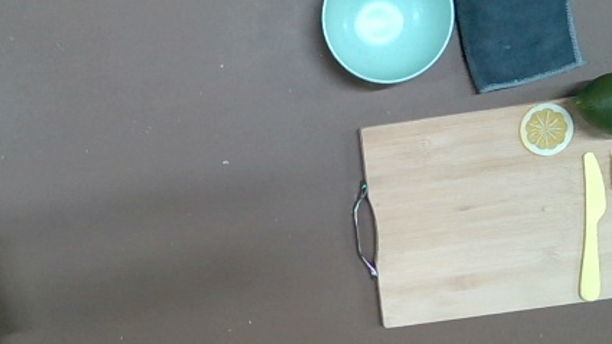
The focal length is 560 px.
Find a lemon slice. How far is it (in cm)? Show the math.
Position in the image: (547, 128)
Edge pixels: (520, 128), (573, 128)
Apparent size = 573 - 520 = 53 px
Real size: about 5.9 cm
Depth = focal length * real size / apparent size = 560 * 5.9 / 53 = 62.3 cm
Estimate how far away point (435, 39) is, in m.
0.58
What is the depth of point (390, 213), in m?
0.63
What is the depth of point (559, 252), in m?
0.64
